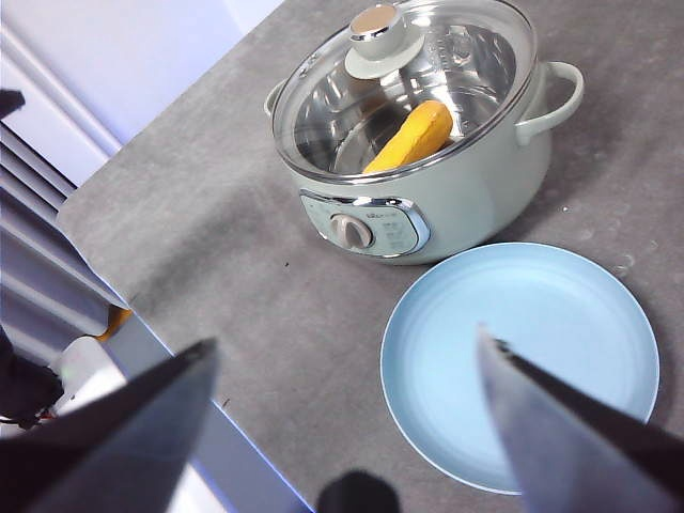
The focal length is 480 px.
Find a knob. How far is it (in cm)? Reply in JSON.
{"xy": [353, 234], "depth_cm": 41.1}
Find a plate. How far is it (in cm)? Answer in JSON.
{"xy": [542, 298], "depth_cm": 40.5}
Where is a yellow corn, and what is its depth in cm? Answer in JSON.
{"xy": [421, 136], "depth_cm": 45.6}
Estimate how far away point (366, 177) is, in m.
0.37
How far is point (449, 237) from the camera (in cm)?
41.5
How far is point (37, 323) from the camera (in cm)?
146.4
